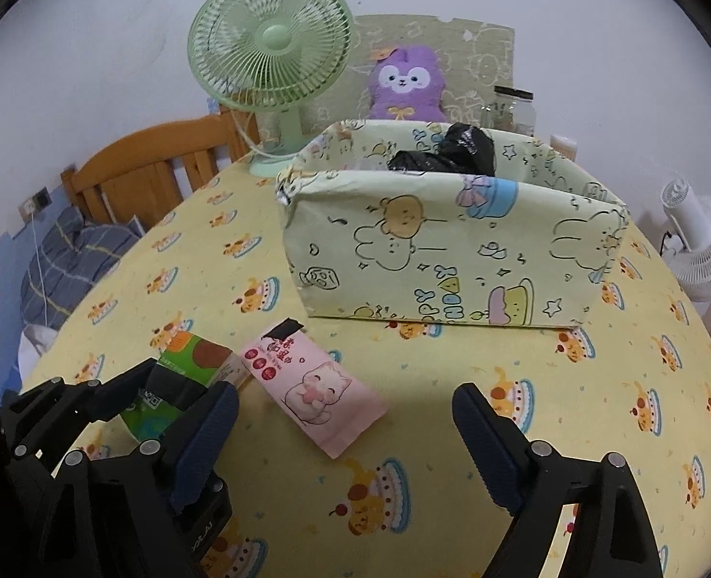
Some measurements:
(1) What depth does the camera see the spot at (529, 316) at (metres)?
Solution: In this image, the depth of the spot at (529, 316) is roughly 0.164 metres.
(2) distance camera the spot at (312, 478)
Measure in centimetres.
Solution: Seen from the camera, the spot at (312, 478) lies at a depth of 11.9 centimetres.
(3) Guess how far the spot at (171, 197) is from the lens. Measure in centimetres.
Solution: Looking through the camera, the spot at (171, 197) is about 72.9 centimetres away.
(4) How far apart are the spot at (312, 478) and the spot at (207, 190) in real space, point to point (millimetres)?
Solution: The vector from the spot at (312, 478) to the spot at (207, 190) has a length of 441 millimetres.
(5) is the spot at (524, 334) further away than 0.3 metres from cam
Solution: Nope
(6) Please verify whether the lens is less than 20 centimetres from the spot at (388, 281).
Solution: Yep
